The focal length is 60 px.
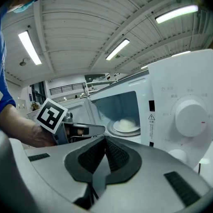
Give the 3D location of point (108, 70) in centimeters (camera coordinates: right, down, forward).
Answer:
(9.6, -229.5, 367.3)

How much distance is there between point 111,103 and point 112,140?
372 mm

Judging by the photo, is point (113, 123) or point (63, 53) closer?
point (113, 123)

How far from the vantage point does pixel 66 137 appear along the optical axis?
0.119 metres

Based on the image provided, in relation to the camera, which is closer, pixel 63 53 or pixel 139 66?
pixel 63 53

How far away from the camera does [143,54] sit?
2.337 meters

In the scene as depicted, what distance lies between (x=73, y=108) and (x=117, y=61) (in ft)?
12.580

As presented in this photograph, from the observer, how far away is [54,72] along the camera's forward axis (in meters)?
2.226

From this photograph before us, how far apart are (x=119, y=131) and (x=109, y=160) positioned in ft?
0.558

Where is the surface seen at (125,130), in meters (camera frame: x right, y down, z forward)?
(0.078, 0.099, 0.244)

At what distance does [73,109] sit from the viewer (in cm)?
30.9

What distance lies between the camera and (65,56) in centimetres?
171.6

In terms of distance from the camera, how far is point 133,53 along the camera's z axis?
237.1 cm

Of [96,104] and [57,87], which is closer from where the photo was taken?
[96,104]

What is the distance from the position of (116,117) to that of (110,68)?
4.161 metres

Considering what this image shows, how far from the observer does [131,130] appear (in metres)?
0.232

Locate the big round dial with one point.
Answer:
(189, 118)

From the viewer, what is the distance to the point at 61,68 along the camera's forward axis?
7.661 feet
